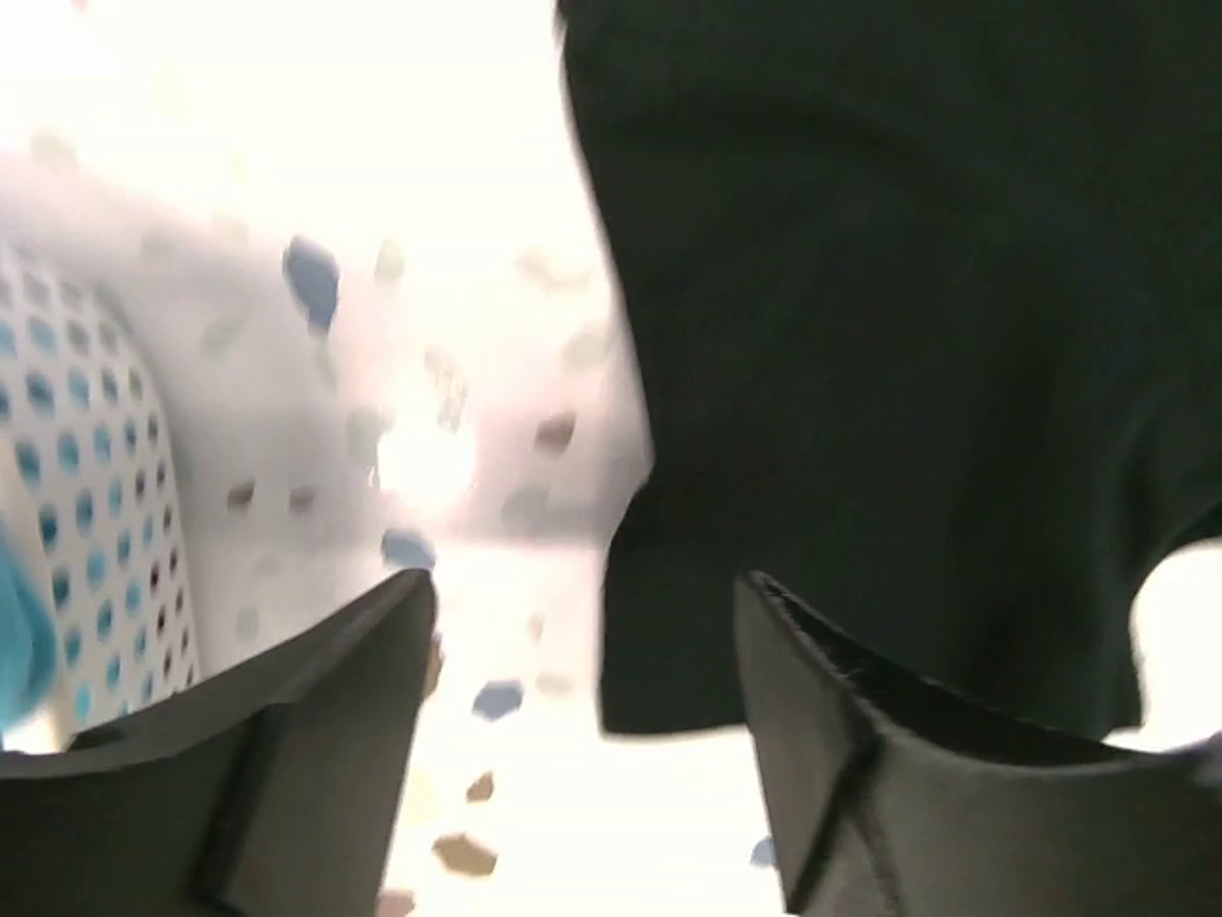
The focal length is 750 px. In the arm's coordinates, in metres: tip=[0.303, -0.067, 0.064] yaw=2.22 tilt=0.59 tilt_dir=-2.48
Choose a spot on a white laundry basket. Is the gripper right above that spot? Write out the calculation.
White laundry basket: pixel (83, 415)
Spot straight below the gripper: (592, 506)
Gap right in the picture ≈ -0.098 m
Gap up in the picture ≈ 0.033 m
Picture right, in the arm's axes = (cos(yaw), sin(yaw)) = (cos(2.22), sin(2.22)) = (-0.605, 0.797)
Picture up, in the arm's axes = (-sin(yaw), cos(yaw)) = (-0.797, -0.605)
Move = gap right × picture right + gap up × picture up = -0.098 × (-0.605, 0.797) + 0.033 × (-0.797, -0.605) = (0.033, -0.098) m
Goal = tip + move = (0.303, -0.067) + (0.033, -0.098) = (0.336, -0.165) m
Length of the move = √(0.033² + (-0.098)²) = 0.103 m
Lined up (within 0.02 m)? 0.103 ≥ 0.02, so no
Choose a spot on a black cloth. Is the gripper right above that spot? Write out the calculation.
Black cloth: pixel (913, 234)
Spot straight below the gripper: (592, 506)
Gap right in the picture ≈ 0.078 m
Gap up in the picture ≈ 0.071 m
Picture right, in the arm's axes = (cos(yaw), sin(yaw)) = (cos(2.22), sin(2.22)) = (-0.605, 0.797)
Picture up, in the arm's axes = (-sin(yaw), cos(yaw)) = (-0.797, -0.605)
Move = gap right × picture right + gap up × picture up = 0.078 × (-0.605, 0.797) + 0.071 × (-0.797, -0.605) = (-0.104, 0.019) m
Goal = tip + move = (0.303, -0.067) + (-0.104, 0.019) = (0.199, -0.048) m
Length of the move = √((-0.104)² + 0.019²) = 0.106 m
Lined up (within 0.02 m)? 0.106 ≥ 0.02, so no
